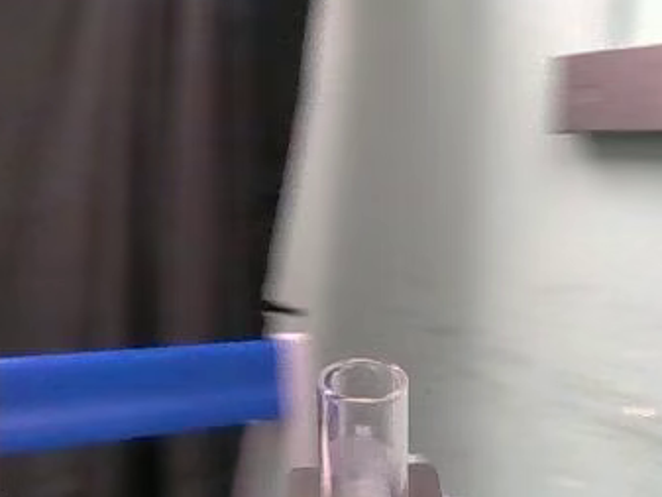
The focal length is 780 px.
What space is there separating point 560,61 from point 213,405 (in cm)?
69.0

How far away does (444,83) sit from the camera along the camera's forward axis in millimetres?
1298

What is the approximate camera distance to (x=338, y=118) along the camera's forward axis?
130.4 centimetres

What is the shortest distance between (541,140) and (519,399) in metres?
0.381

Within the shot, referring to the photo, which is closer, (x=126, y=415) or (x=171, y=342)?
(x=126, y=415)

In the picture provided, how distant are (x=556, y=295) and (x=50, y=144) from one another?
30.97 inches

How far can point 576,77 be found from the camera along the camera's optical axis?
970 millimetres

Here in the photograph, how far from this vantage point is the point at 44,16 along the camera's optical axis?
1159mm

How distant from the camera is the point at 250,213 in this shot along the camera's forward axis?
3.875 feet

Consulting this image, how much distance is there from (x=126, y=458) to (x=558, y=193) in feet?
2.473

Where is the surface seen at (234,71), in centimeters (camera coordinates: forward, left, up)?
(114.7, 14.5, 26.5)

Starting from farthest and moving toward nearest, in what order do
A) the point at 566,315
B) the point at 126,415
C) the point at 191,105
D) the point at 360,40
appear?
the point at 360,40 > the point at 191,105 > the point at 566,315 > the point at 126,415

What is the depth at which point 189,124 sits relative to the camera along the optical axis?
44.98 inches

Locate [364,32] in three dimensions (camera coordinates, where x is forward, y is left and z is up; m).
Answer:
(1.338, -0.057, 0.378)

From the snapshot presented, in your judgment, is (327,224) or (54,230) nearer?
(54,230)

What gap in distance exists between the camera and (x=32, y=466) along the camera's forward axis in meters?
1.171

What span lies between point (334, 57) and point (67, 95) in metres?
0.433

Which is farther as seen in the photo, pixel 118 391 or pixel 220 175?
pixel 220 175

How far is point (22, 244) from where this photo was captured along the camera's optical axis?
119.4cm

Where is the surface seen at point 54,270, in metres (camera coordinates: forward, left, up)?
(1.208, 0.436, -0.034)

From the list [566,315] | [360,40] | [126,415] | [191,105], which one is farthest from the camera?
[360,40]

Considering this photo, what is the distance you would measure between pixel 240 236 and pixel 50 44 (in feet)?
1.369

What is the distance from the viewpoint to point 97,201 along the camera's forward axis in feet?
3.959
